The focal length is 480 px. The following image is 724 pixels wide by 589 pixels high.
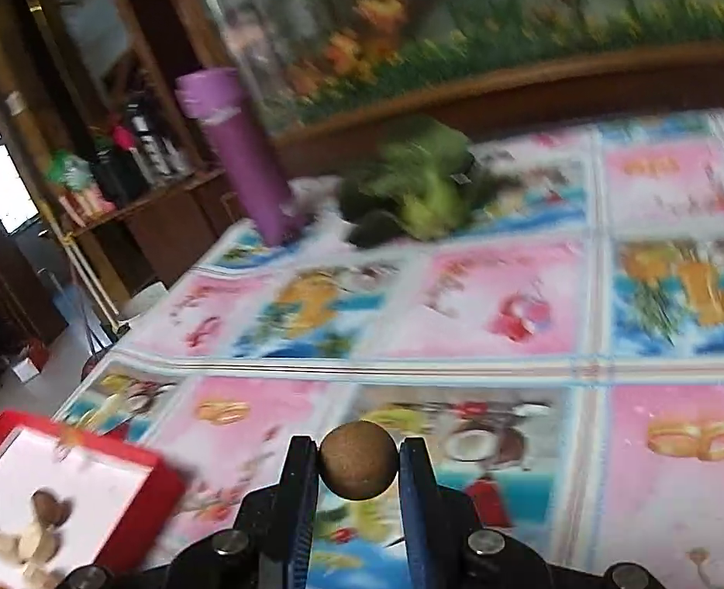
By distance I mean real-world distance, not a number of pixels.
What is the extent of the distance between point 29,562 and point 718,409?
1.305 feet

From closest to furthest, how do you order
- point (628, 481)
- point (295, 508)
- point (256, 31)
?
1. point (295, 508)
2. point (628, 481)
3. point (256, 31)

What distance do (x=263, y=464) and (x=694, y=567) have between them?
0.222m

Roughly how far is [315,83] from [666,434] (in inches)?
54.00

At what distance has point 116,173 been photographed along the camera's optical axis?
1.564m

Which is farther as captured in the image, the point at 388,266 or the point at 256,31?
the point at 256,31

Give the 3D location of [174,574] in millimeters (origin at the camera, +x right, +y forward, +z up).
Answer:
(-32, 65, -46)

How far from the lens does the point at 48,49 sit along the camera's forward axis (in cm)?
165.9

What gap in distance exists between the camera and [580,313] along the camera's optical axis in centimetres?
26.0

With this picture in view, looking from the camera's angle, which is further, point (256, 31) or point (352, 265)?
point (256, 31)

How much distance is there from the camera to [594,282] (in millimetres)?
278

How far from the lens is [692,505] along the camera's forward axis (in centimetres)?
14.0

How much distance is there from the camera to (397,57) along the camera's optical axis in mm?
1211

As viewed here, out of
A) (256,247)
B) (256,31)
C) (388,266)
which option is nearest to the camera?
(388,266)

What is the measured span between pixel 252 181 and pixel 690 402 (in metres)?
0.465

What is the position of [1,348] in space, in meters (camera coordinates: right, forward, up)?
(-3.119, 3.249, -0.411)

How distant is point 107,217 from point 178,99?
0.553 metres

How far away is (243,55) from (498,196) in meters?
1.252

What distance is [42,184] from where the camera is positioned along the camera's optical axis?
1.823 m

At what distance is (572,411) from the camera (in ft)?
0.674

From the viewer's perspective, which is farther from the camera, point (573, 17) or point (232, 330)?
point (573, 17)

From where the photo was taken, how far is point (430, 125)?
1.320 feet

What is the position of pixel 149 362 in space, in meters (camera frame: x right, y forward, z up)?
(-0.198, 0.413, -0.062)
